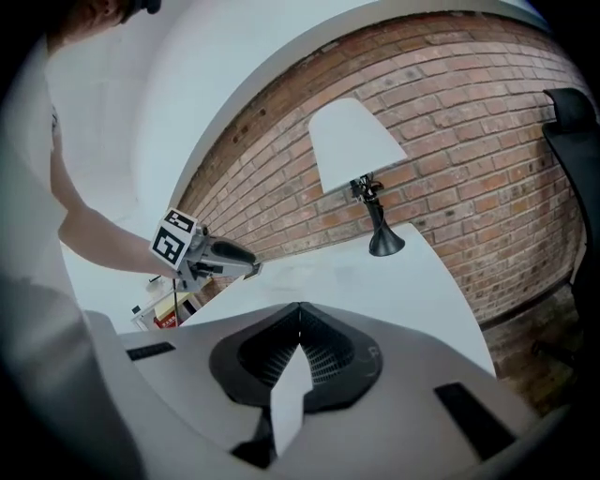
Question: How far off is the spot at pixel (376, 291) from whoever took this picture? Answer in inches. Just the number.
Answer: 9.2

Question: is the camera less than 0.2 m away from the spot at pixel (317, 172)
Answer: Nope.

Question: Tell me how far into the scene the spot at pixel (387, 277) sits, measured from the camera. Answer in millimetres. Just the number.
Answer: 251

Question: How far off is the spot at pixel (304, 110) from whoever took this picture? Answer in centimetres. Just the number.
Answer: 40.5

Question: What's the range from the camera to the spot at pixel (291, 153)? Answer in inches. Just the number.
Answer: 19.3

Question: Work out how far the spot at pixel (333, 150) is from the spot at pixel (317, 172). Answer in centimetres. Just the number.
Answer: 23.1

